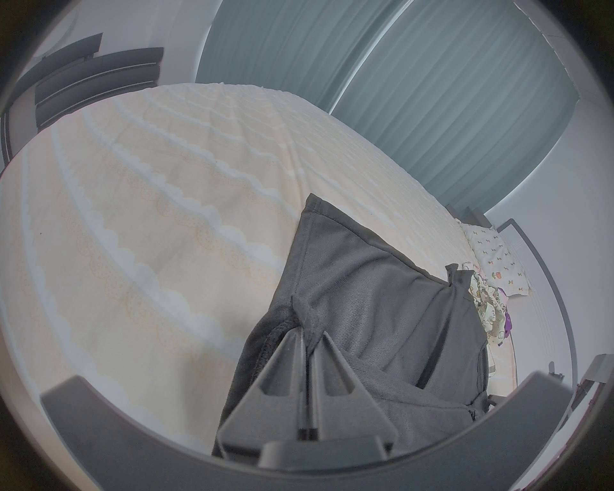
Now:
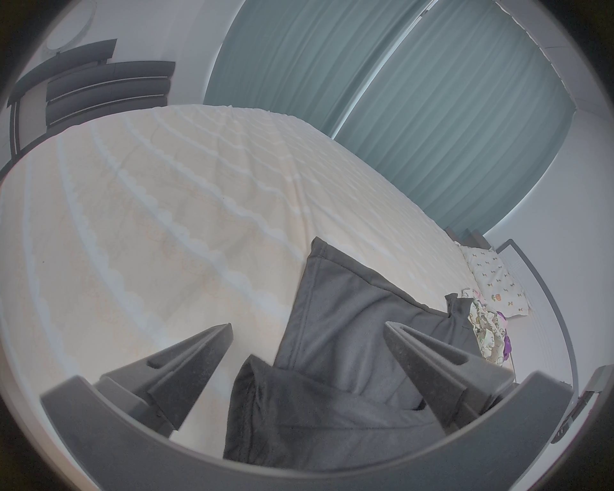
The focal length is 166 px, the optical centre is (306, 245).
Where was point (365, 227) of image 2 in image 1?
[362, 193]
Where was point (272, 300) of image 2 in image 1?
[266, 252]
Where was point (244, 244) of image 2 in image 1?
[237, 201]
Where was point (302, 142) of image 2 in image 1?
[297, 115]
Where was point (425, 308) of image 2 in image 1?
[425, 274]
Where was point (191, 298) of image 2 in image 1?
[183, 249]
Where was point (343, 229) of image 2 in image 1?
[339, 192]
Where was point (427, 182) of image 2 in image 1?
[427, 158]
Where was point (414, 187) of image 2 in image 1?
[414, 163]
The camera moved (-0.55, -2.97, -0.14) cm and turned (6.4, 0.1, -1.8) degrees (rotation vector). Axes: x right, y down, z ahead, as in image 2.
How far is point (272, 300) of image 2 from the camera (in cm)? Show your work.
Same point in image 1: (266, 252)
Lens distortion: small
Corrected for the turn = (266, 252) rotated by (-6.4, -0.1, 1.8) degrees = (265, 269)
Shift in y = 269 - 300 = -31 px
Pixels from centre = 269 - 245 = 24 px
Depth = (focal length * move down - pixels from centre * move ahead) / shift = (166 * (-2.97) - 24 * (-0.14)) / (-31) = (-493.02 - (-3.36)) / (-31) = -489.66 / (-31) = 15.8 cm
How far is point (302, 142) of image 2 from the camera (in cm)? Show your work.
Same point in image 1: (297, 115)
Lens distortion: too large to triangulate
Depth: about 56.0 cm
